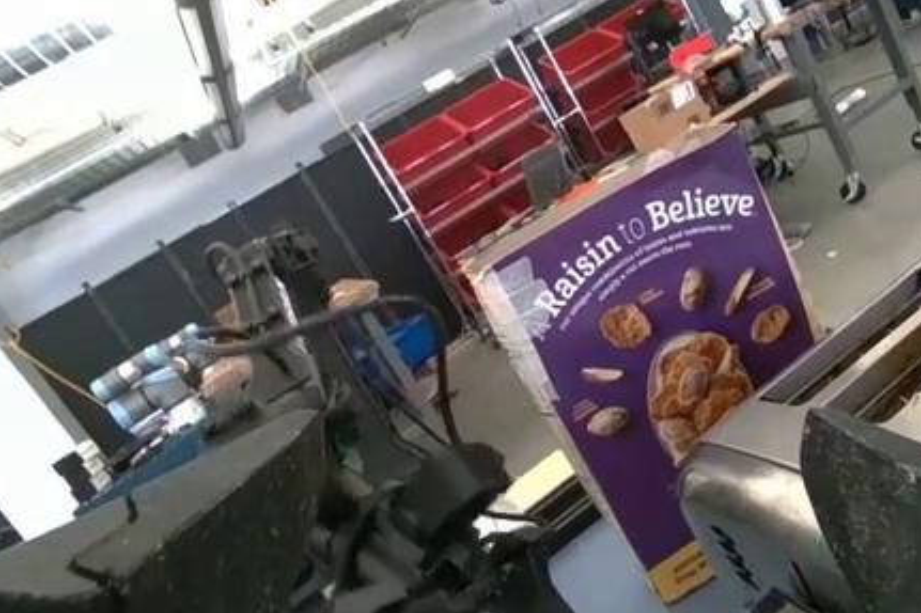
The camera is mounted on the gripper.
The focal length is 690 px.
Quick check: fingertips to the brown pastry near 625,323, along the approach axis, how far? A rough figure will do.
33 cm
In the left-right direction, how far is the brown pastry near 625,323 from the fingers? A rough figure will do.
8 cm to the right
